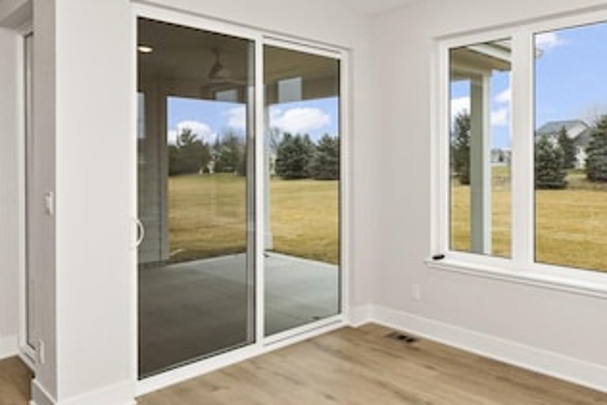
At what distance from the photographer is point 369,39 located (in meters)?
4.39

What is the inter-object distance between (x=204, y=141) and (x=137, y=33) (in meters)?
0.77

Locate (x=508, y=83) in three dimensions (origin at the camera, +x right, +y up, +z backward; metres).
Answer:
(1.48, 0.86, -3.44)

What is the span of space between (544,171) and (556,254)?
570 millimetres

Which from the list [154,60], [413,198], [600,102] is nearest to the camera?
[600,102]

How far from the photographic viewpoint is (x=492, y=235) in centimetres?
370

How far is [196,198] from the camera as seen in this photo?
3687 millimetres

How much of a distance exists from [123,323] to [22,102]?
6.31ft

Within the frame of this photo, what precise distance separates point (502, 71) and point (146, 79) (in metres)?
2.38

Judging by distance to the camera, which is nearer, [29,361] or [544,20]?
[544,20]

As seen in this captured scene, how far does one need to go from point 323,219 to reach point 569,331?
2.12m

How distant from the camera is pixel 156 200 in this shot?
3.52 m

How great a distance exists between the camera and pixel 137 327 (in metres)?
3.45

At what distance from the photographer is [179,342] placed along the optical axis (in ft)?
12.2

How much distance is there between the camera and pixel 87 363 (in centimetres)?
324

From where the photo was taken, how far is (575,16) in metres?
2.94

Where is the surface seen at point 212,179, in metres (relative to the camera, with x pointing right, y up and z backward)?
(-0.57, 0.17, -3.75)

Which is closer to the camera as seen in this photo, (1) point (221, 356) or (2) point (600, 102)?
(2) point (600, 102)

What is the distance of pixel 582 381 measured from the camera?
9.80 feet

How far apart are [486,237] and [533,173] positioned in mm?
653

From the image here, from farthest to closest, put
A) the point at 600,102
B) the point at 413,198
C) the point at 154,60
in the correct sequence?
the point at 413,198 → the point at 154,60 → the point at 600,102

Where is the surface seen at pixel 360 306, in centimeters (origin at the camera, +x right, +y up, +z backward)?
(52, -88, -451)

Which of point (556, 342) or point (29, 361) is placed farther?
point (29, 361)
